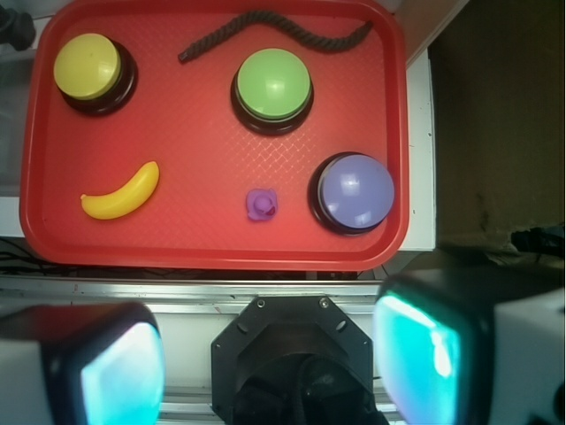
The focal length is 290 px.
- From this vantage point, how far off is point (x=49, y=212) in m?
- Around 0.30 metres.
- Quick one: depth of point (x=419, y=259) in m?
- About 0.32 metres.
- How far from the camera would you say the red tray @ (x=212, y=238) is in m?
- About 0.30 metres.
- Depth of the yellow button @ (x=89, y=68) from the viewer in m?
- About 0.27 metres.
